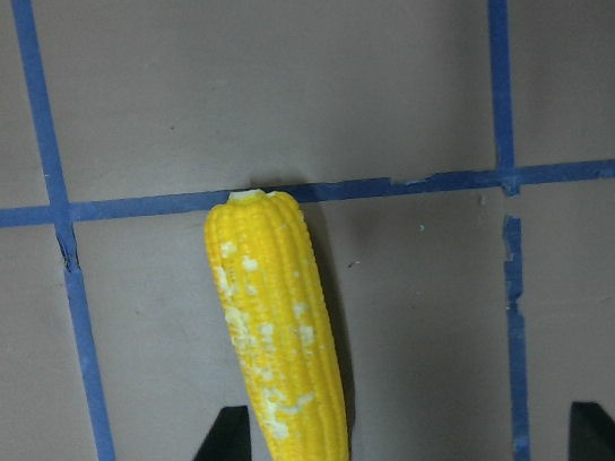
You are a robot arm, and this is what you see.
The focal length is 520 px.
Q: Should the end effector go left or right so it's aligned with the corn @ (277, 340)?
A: left
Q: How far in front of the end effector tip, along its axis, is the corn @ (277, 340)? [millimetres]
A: 84 mm
